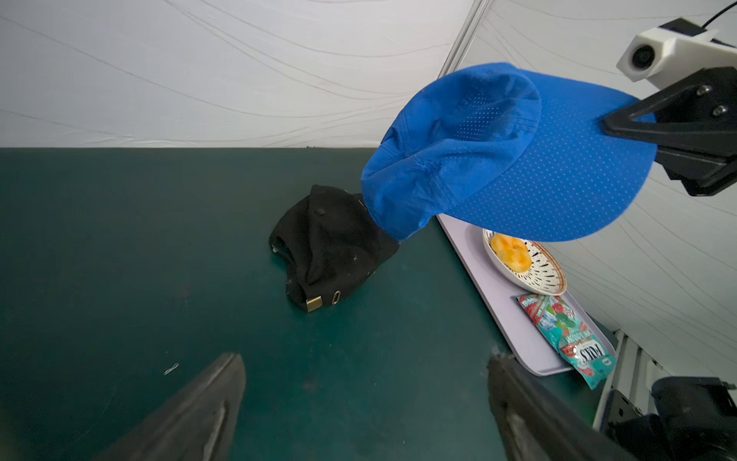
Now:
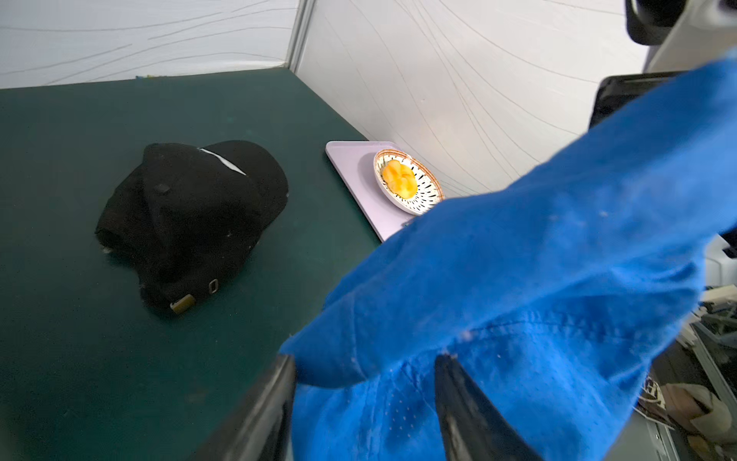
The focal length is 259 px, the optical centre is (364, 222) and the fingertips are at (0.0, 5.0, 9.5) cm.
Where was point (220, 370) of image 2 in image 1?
[329, 370]
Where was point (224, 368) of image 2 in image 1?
[333, 370]
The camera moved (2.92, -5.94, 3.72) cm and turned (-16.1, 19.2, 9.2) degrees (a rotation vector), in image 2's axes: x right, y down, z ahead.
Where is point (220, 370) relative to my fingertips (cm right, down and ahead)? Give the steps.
Match in image 1: (329, 370)
Lens distortion: small
Without the rotation = (329, 370) rotated by (16.1, -19.2, -9.2) degrees = (262, 303)
Disparity in y = 303 - 370 = -67 px
Pixels from centre = 303 - 222 = 81 px
Depth = (focal length * move down - pixels from centre * move ahead) / disparity = (259 * (-5.94) - 81 * 3.72) / (-67) = (-1538.46 - 301.32) / (-67) = -1839.78 / (-67) = 27.5 cm
Right of the camera: about -15.4 cm
Down from the camera: about 14.8 cm
From the fingertips = (right, down, depth) - fingertips = (-15.4, 14.8, 27.5) - (0.0, 5.0, 9.5) = (-15.4, 9.8, 18.0) cm
Would closing now pinch that exact spot? no
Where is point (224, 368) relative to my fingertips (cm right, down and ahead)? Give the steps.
Match in image 1: (333, 370)
Lens distortion: small
Without the rotation = (333, 370) rotated by (16.1, -19.2, -9.2) degrees = (266, 302)
Disparity in y = 302 - 368 = -66 px
Pixels from centre = 302 - 222 = 80 px
Depth = (focal length * move down - pixels from centre * move ahead) / disparity = (259 * (-5.94) - 80 * 3.72) / (-66) = (-1538.46 - 297.6) / (-66) = -1836.06 / (-66) = 27.8 cm
Right of the camera: about -15.0 cm
Down from the camera: about 14.6 cm
From the fingertips = (right, down, depth) - fingertips = (-15.0, 14.6, 27.8) - (0.0, 5.0, 9.5) = (-15.0, 9.6, 18.3) cm
Would closing now pinch that exact spot? no
